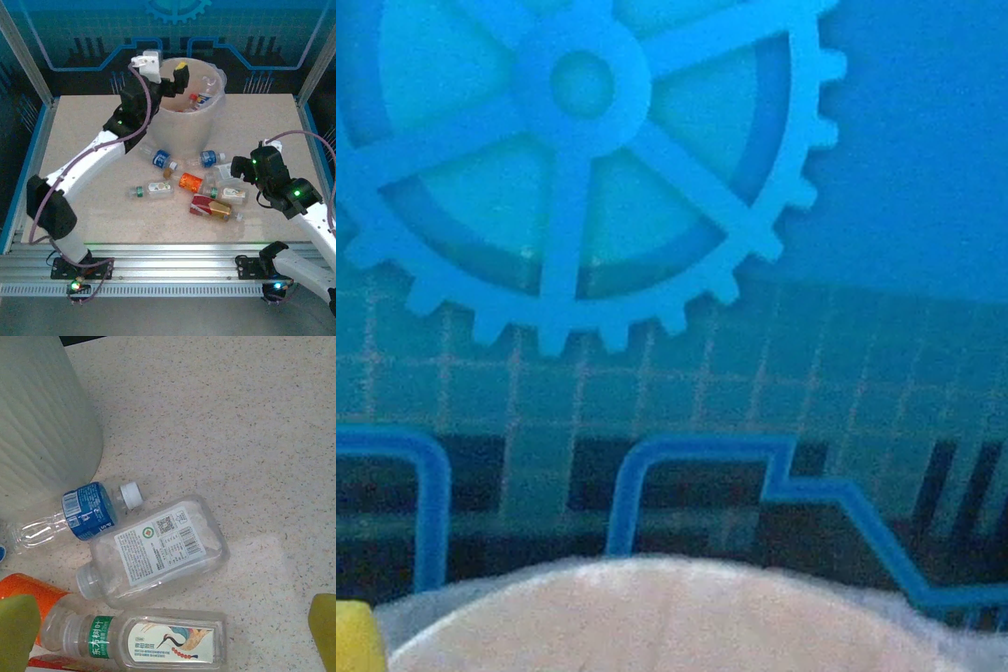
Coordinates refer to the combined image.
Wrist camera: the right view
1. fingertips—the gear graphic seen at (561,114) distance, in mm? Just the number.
331
